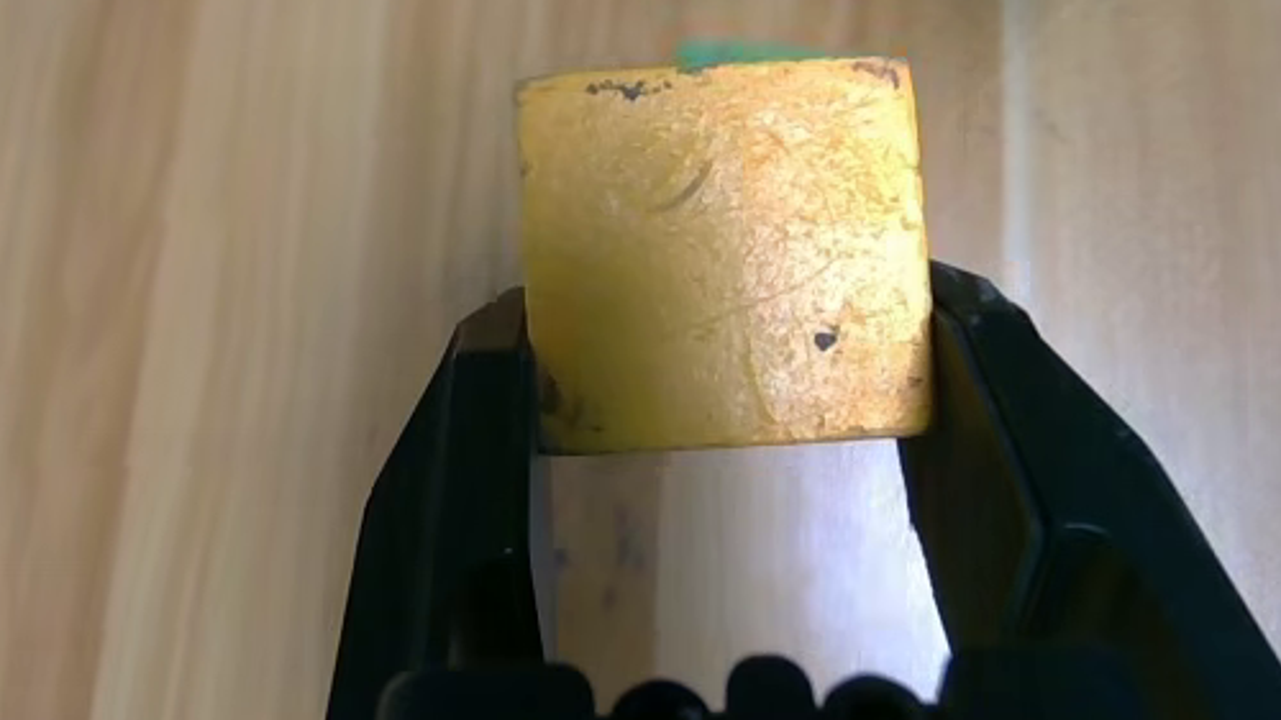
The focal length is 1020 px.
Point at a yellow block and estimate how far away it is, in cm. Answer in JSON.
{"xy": [723, 234], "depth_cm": 10.7}
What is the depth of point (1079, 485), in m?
0.083
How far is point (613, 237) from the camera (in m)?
0.108
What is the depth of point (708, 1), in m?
0.258
